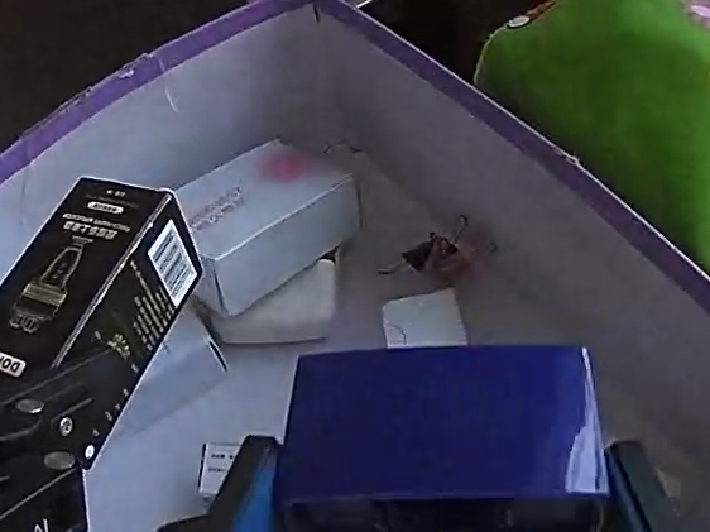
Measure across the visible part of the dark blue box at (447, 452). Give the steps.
Actual size ≈ 4.6 cm
Edges: (281, 459), (603, 447)
Apparent size = sqrt((603 - 281)^2 + (459 - 447)^2) = 322 px
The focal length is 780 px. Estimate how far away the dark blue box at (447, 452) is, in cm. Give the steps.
Distance from the camera = focal length * actual size / apparent size = 780 * 4.6 / 322 = 11.1 cm
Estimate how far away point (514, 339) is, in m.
0.37
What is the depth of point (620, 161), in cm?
29.3
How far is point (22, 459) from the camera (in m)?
0.14
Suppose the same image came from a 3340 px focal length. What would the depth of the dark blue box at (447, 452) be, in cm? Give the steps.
Distance from the camera = focal length * actual size / apparent size = 3340 * 4.6 / 322 = 47.7 cm
